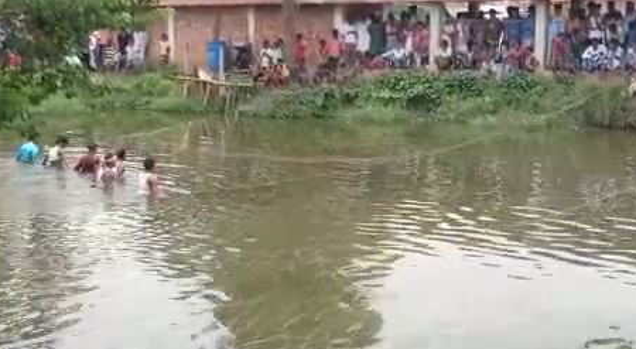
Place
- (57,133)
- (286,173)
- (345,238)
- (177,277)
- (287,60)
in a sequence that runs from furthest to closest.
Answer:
(287,60) → (57,133) → (286,173) → (345,238) → (177,277)

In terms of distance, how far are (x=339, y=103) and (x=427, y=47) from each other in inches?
121

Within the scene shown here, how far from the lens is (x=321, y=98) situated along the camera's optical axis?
94.6 feet

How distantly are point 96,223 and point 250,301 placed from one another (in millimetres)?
4444

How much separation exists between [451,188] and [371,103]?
1028 cm

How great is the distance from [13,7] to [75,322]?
3853mm

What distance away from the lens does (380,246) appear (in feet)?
46.1

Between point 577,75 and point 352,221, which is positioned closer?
point 352,221

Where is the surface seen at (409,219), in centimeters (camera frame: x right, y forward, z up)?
(119, 1589, -59)

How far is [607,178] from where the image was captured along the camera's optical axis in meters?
19.3

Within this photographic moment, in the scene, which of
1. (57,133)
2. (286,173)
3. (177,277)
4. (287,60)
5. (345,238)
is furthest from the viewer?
(287,60)

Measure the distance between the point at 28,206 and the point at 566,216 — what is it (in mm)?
7216

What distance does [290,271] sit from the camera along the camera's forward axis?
12688 mm

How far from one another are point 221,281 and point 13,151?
10793mm

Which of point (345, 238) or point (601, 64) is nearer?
point (345, 238)

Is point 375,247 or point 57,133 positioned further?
point 57,133

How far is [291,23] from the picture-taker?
31.2 metres

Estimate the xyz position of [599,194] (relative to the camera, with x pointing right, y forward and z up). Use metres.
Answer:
(4.13, 17.80, -0.29)

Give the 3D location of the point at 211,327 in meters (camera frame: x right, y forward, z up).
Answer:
(-0.93, 10.55, -1.33)

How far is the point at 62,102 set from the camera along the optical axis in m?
30.8

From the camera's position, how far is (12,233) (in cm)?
1457

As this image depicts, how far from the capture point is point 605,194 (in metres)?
17.8

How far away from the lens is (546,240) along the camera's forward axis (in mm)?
14483
